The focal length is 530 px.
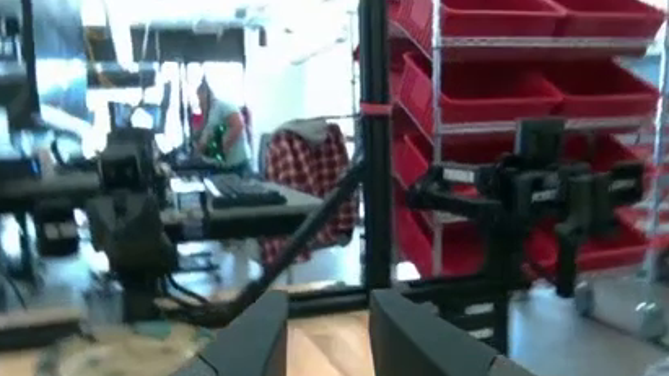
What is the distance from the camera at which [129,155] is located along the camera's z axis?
0.60 m

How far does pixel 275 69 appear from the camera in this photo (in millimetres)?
4791

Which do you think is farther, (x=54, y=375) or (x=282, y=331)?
(x=54, y=375)

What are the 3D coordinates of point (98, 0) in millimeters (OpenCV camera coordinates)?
(-1988, -1576, 4359)

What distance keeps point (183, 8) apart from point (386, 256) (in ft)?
14.16

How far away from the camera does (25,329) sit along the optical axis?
0.65 m

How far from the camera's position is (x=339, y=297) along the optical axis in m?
0.79

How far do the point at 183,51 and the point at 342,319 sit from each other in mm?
4325

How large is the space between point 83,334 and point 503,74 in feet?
8.73

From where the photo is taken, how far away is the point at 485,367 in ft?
0.23

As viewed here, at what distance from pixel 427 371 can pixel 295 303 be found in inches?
27.54

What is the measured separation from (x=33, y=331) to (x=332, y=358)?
0.40 m

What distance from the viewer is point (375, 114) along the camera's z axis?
0.80 metres

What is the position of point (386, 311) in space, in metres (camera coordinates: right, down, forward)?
(0.009, 0.023, 0.097)

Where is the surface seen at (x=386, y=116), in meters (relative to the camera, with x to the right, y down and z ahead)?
(0.075, -0.105, 0.802)

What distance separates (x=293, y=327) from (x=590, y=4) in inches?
85.00

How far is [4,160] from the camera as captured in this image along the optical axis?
0.89 metres

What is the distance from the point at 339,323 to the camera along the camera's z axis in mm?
704

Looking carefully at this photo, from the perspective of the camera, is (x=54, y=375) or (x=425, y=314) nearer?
(x=425, y=314)

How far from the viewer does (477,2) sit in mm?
2817
